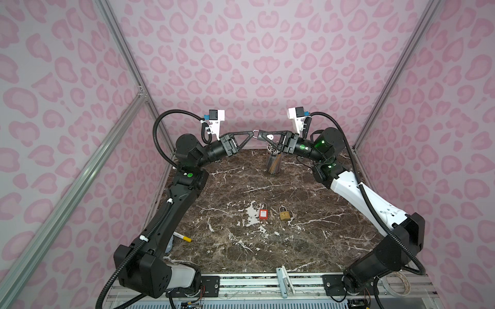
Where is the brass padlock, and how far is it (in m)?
(284, 214), 0.929 m
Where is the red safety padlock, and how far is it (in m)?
(264, 214), 0.925 m
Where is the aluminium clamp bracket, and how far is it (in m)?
(286, 286), 0.727 m
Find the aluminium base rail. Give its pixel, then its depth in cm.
(257, 290), 74.4 cm
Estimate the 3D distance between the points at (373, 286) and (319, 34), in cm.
102.6
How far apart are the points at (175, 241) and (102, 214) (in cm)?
30.4
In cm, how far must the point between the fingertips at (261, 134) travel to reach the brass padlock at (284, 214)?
48.6
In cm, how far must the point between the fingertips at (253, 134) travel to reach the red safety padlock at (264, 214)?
46.6
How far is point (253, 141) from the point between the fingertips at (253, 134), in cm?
2.2
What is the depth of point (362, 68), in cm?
89.7
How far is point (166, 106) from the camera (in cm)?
103.1
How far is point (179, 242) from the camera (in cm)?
85.9
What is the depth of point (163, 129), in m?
1.118
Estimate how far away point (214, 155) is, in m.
0.569
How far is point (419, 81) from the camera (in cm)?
80.3
